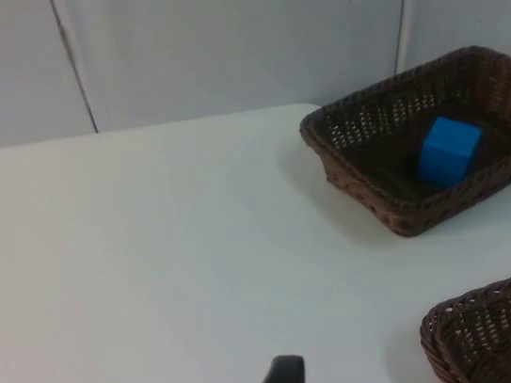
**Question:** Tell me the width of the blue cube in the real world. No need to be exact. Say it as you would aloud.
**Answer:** five centimetres

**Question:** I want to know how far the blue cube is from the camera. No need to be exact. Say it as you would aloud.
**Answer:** fifty-nine centimetres

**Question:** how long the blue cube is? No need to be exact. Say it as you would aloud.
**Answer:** seven centimetres

